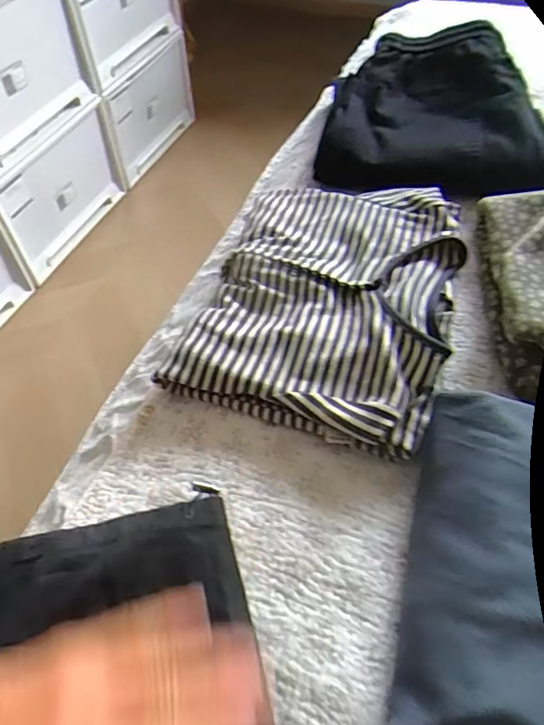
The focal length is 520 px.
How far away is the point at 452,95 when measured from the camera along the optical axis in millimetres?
668

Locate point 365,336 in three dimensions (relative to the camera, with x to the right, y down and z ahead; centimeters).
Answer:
(7.5, -2.1, 41.9)

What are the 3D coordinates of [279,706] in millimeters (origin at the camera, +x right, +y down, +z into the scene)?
(4, 202, 307)

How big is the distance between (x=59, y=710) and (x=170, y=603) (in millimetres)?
70

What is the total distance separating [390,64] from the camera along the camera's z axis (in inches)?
27.45

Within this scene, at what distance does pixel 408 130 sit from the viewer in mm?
637

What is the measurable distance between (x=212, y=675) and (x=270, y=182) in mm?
578

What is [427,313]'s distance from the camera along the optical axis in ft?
1.443

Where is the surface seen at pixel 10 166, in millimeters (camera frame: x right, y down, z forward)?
(-582, -436, 1164)

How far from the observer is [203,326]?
1.448 feet

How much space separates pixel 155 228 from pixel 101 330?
0.457m

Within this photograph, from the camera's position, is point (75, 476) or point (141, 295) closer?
point (75, 476)

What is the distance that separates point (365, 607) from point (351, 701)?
2.07 inches

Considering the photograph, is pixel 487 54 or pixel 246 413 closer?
pixel 246 413

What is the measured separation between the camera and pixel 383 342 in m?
0.411

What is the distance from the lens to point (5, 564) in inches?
13.48

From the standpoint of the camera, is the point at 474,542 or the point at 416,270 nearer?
the point at 474,542

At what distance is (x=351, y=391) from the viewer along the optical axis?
1.316 feet

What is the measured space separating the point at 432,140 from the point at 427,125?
3.4 centimetres

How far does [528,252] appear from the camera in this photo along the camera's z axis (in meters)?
0.458

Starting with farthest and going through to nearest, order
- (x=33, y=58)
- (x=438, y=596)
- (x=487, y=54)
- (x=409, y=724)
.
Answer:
(x=33, y=58), (x=487, y=54), (x=438, y=596), (x=409, y=724)

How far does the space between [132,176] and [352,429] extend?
1432 mm

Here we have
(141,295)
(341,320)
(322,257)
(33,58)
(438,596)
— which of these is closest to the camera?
(438,596)
